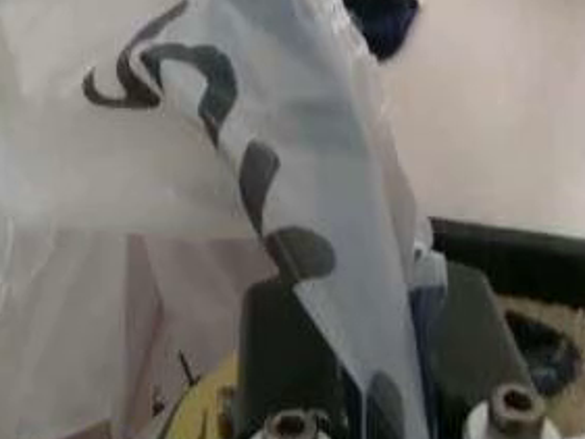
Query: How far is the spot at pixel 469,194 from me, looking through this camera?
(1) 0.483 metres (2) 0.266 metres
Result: 1
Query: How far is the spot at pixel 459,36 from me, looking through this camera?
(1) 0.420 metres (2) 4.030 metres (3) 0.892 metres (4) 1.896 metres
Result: 1
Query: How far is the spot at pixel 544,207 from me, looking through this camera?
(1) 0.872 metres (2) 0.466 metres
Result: 2
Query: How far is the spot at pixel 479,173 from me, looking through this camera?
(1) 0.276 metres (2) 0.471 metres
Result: 2
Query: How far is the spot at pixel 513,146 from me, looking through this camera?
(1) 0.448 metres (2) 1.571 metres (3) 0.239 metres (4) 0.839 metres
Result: 1
